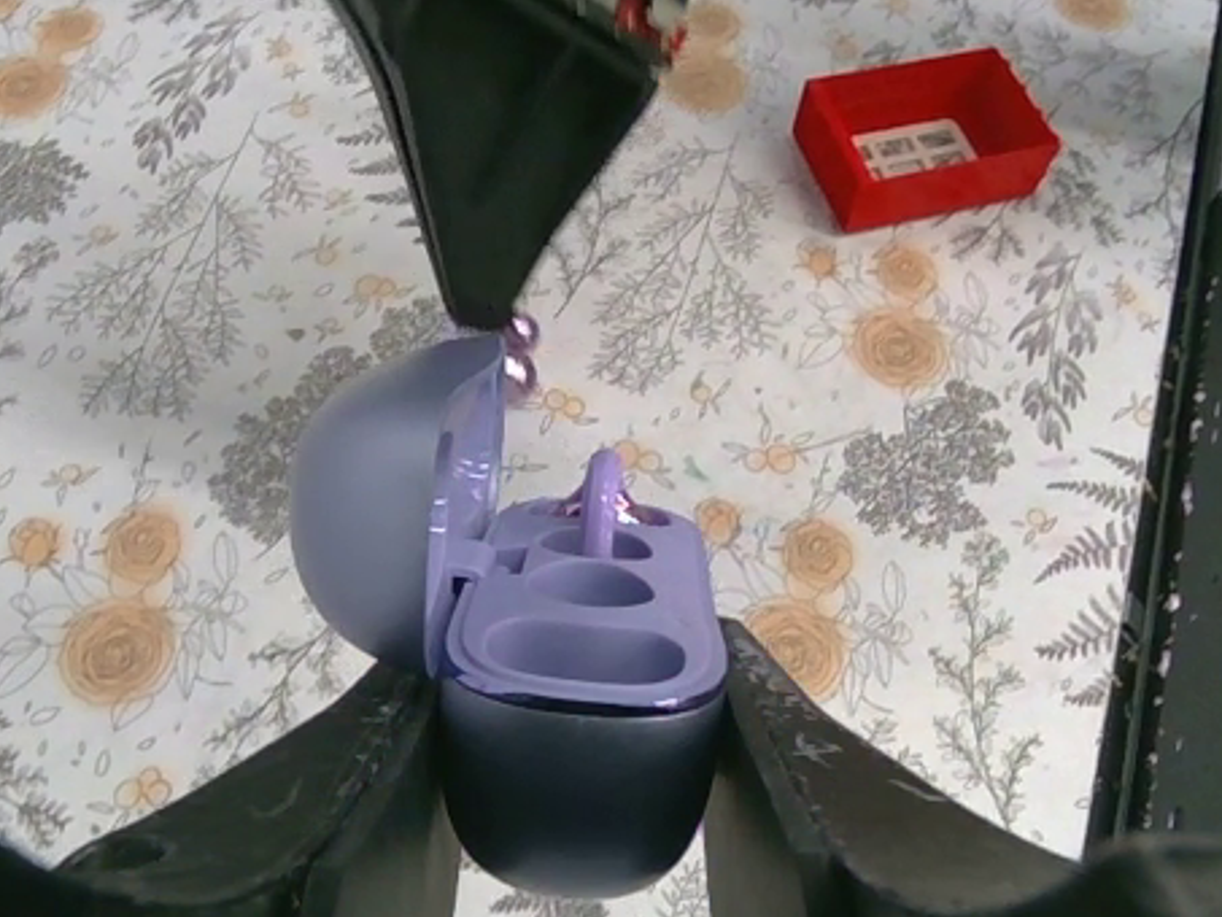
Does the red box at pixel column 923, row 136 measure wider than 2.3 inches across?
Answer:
Yes.
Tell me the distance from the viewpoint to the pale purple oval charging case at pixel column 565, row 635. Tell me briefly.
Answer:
Around 4.3 inches.
